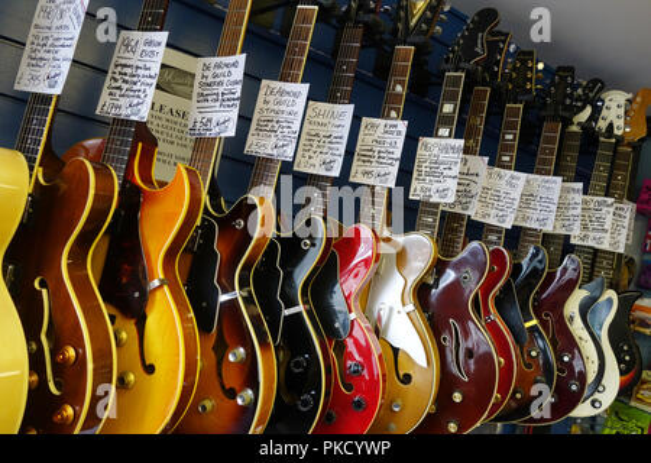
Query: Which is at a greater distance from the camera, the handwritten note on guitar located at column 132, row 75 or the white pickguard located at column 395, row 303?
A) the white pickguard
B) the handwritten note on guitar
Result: A
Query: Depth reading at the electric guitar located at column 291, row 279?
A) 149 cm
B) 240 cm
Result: A
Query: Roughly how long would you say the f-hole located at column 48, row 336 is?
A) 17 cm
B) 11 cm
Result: A
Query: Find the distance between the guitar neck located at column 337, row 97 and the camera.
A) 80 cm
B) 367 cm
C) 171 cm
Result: C
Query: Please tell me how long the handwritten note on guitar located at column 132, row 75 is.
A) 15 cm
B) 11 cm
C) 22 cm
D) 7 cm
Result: A
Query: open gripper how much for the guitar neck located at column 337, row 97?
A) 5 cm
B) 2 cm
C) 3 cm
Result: A
